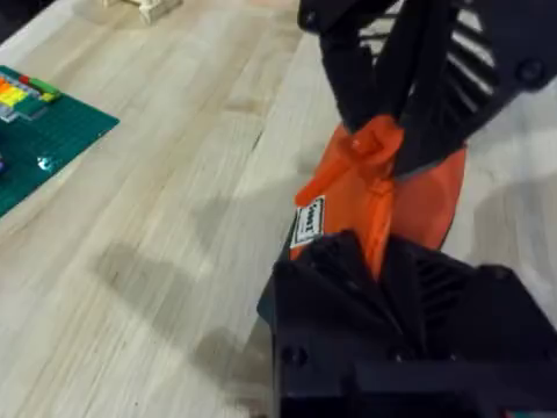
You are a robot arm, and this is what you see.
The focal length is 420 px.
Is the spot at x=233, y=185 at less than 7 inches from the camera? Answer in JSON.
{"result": false}
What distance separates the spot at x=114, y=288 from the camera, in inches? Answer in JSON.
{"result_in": 11.4}
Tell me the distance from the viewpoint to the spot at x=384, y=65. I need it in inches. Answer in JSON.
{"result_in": 6.2}
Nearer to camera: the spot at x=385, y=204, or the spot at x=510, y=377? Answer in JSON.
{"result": "spot at x=510, y=377"}
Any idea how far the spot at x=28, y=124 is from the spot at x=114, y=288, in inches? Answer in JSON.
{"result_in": 7.7}
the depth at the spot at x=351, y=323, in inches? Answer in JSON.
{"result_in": 5.4}
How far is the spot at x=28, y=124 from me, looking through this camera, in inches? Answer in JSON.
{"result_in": 15.0}
